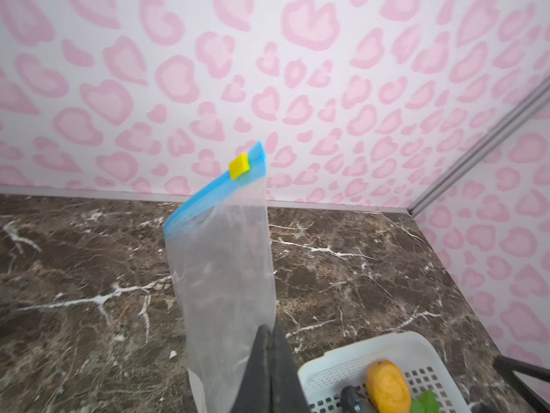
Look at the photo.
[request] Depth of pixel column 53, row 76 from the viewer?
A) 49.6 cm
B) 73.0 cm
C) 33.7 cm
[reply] C) 33.7 cm
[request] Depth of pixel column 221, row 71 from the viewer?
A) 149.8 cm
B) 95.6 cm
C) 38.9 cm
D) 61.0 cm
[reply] C) 38.9 cm
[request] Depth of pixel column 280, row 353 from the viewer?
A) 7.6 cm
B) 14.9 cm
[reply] A) 7.6 cm
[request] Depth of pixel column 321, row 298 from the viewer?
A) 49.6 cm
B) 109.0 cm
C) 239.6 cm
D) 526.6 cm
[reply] A) 49.6 cm
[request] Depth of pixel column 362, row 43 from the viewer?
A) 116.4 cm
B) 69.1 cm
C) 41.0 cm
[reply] C) 41.0 cm
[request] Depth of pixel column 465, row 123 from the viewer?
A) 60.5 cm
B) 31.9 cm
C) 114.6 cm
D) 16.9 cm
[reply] A) 60.5 cm
